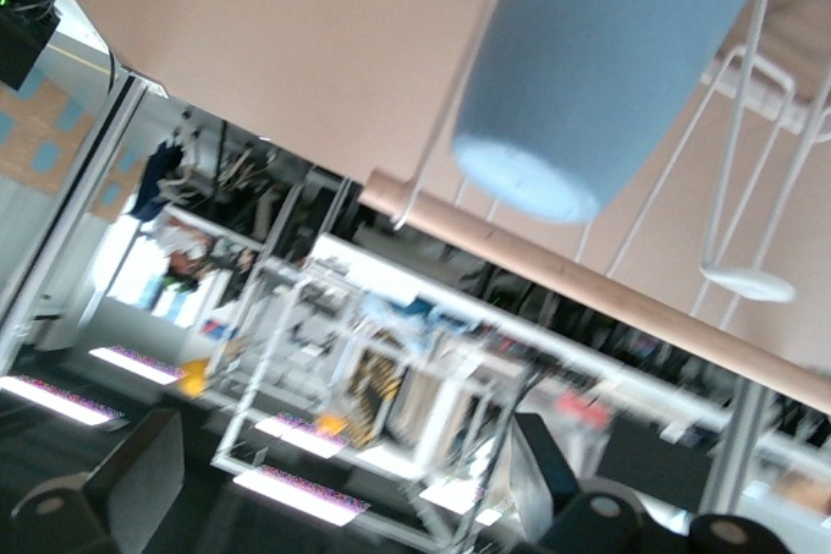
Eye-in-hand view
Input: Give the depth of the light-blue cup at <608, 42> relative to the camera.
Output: Estimated at 15.6 cm.
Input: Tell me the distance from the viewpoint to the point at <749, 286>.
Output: Its depth is about 18.6 cm.
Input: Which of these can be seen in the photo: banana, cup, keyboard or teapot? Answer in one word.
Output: Cup
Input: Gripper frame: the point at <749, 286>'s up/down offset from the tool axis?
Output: 4.3 cm up.
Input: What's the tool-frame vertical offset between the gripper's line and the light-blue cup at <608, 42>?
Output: Approximately 11.6 cm up.
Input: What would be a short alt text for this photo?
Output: Upside-down view of a blue cup and white wire rack on a table
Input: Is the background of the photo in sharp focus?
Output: No, the background is blurry and lacks fine detail.
